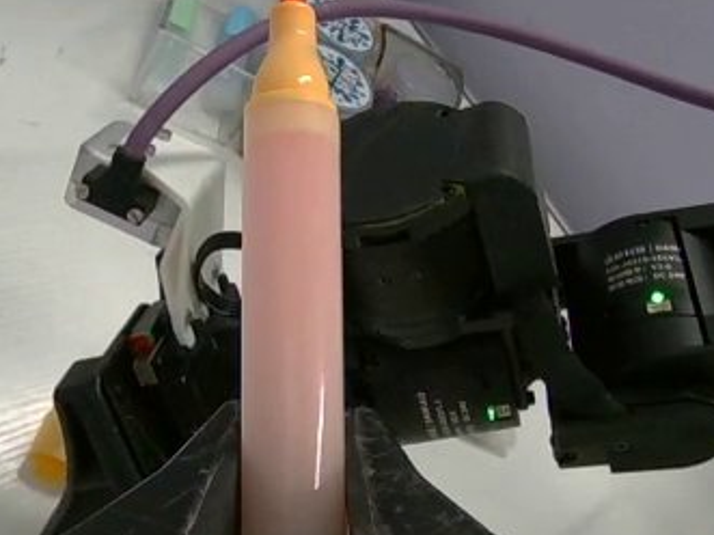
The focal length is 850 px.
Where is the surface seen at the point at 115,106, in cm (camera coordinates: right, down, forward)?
(-15.6, -10.3, 54.7)

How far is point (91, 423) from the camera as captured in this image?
0.830 ft

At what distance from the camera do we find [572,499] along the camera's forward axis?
0.573 m

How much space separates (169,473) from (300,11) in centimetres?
7.3

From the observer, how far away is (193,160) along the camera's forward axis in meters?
0.289

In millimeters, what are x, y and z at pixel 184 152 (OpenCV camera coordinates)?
(-59, -39, 291)

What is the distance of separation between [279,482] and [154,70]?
490 millimetres

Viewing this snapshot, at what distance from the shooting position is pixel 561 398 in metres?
0.261

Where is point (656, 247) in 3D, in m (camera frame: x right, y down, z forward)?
(0.097, -0.006, 0.278)

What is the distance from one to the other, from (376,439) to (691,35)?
0.718 metres

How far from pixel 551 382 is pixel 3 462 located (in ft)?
0.815

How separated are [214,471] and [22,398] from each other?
1.048 ft

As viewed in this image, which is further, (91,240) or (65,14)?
(65,14)

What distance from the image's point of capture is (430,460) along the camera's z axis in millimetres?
517

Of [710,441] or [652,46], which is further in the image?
[652,46]

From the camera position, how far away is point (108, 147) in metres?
0.279

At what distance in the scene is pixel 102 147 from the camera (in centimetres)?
27.9

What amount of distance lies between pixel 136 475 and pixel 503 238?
13.2cm

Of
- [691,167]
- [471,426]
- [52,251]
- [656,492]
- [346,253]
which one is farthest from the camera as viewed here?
[691,167]

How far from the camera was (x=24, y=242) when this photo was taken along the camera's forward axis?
44.5cm

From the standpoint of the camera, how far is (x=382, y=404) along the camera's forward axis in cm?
28.5

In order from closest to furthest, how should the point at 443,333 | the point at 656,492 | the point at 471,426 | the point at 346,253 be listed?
the point at 346,253 → the point at 443,333 → the point at 471,426 → the point at 656,492
